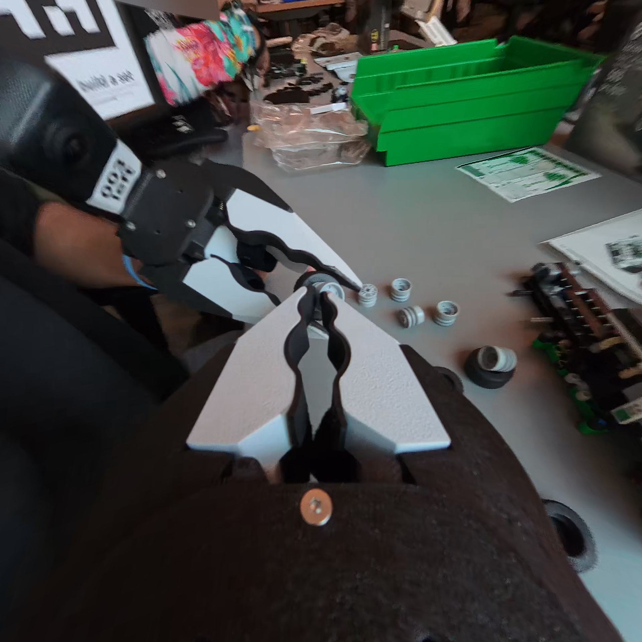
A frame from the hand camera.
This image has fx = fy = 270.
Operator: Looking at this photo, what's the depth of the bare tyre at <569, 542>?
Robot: 5.6 inches
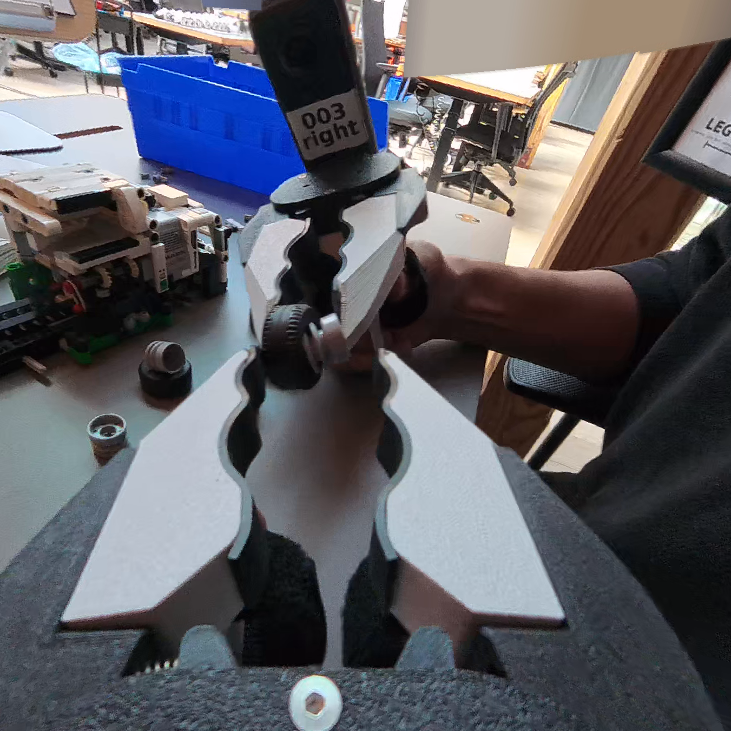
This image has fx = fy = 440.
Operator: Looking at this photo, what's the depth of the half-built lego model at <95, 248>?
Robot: 9.5 inches
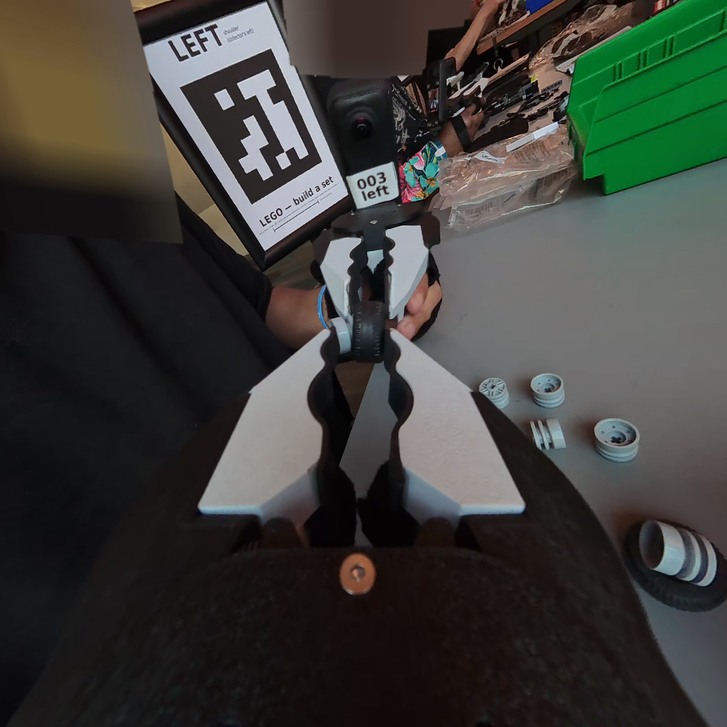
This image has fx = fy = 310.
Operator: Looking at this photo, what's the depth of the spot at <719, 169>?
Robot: 10.9 inches
